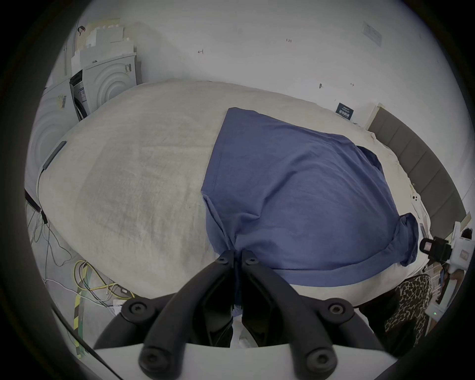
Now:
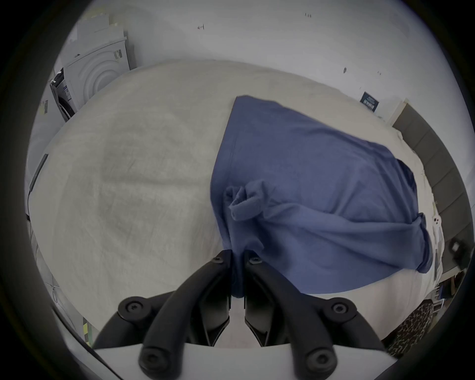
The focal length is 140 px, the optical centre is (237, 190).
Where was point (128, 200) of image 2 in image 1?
[163, 153]
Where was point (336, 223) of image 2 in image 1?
[289, 165]
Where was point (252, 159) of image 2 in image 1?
[237, 137]
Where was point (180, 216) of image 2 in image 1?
[197, 158]
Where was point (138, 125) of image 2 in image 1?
[163, 119]
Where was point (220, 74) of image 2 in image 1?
[216, 92]
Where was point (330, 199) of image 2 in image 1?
[286, 157]
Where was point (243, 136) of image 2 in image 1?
[232, 127]
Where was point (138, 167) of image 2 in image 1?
[169, 139]
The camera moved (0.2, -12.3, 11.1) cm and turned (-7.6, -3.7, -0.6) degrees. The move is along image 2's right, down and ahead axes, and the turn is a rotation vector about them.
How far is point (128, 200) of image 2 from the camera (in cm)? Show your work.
In image 1: (163, 153)
Lens distortion: too large to triangulate
Depth by eye ~ 13.9 cm
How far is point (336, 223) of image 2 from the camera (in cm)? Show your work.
In image 1: (289, 165)
Lens distortion: too large to triangulate
Depth by eye ~ 14.0 cm
